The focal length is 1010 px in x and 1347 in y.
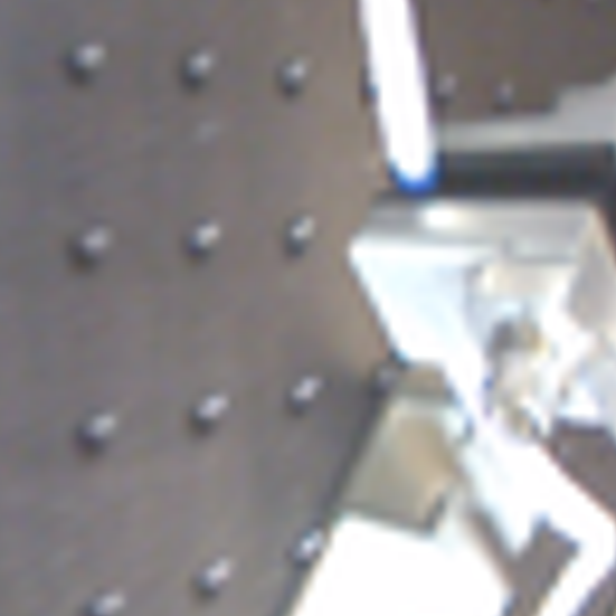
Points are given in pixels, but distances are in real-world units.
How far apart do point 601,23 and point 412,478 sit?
134 millimetres

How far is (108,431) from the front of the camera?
0.566 ft

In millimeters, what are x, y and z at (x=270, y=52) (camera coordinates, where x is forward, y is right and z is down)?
(196, -7, -38)

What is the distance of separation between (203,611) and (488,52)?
12.5 cm

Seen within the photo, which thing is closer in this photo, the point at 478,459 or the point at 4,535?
the point at 4,535

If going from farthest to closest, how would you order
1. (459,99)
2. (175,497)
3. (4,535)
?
1. (459,99)
2. (175,497)
3. (4,535)

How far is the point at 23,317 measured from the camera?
161mm

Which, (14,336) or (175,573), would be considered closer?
(14,336)

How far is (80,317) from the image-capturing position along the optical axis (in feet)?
0.55

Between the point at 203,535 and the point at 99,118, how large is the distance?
0.202 feet

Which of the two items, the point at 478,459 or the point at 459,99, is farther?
the point at 459,99

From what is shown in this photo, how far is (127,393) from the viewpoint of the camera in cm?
17.5

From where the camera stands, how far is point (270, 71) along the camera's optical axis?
0.20 meters

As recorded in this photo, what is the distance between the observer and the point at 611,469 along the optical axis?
0.957 feet

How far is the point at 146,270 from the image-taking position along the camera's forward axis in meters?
0.18

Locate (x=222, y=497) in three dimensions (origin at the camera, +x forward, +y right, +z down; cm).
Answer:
(19.0, -1.6, 2.7)

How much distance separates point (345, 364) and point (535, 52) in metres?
0.09

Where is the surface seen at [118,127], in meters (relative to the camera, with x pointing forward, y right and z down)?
(0.172, -0.033, -0.024)

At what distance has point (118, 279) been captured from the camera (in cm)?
17.3

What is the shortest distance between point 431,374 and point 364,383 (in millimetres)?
18

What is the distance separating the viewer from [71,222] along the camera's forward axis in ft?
0.55

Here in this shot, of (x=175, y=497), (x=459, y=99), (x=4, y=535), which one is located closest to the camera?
(x=4, y=535)
